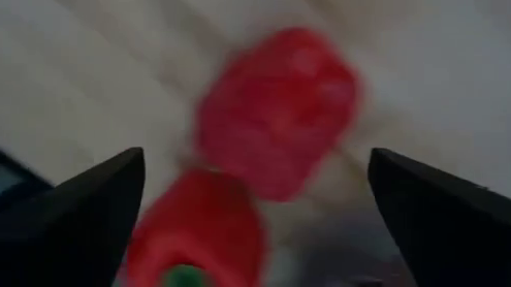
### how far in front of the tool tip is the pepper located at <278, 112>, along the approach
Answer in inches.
Around 1.2in.

